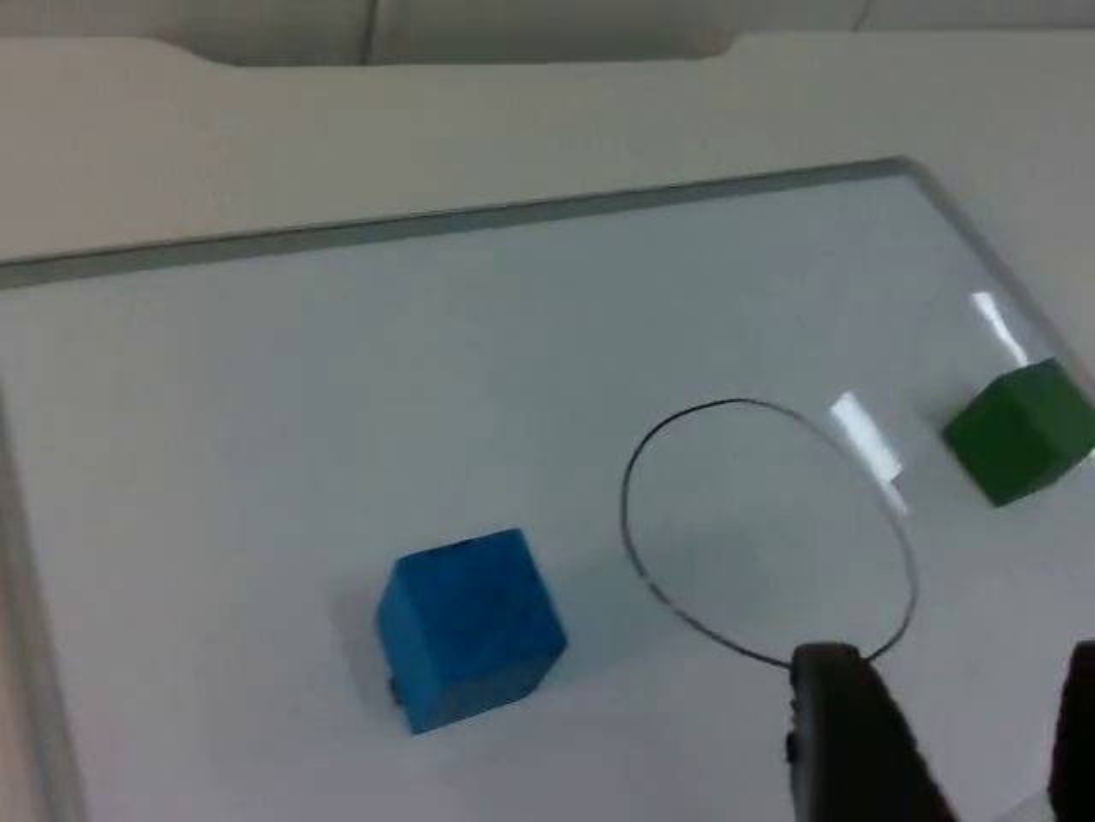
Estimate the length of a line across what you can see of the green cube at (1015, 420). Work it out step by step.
True span: about 5.5 cm
Edge pixels: (987, 387), (1060, 475)
Span in pixels = sqrt((1060 - 987)^2 + (475 - 387)^2) = 114 px
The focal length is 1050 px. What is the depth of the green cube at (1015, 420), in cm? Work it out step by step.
Distance from the camera = focal length * true span / span in pixels = 1050 * 5.5 / 114 = 50.7 cm
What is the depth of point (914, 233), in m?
0.671
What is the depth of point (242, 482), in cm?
42.7
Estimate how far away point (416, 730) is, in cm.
38.1
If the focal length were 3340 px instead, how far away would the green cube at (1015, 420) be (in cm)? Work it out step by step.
Distance from the camera = focal length * true span / span in pixels = 3340 * 5.5 / 114 = 161.1 cm
